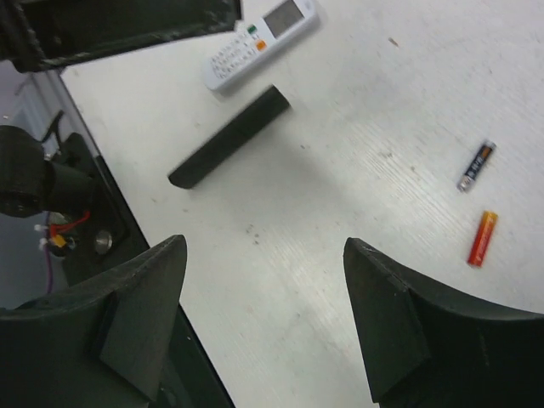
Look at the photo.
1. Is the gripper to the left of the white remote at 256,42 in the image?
no
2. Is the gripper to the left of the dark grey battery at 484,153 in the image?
yes
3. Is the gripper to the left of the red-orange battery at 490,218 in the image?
yes
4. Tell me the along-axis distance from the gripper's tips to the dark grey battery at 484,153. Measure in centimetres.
11.8 cm
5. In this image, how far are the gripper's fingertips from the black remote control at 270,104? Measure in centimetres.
23.1 cm
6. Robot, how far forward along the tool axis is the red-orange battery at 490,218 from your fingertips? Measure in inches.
2.9 in
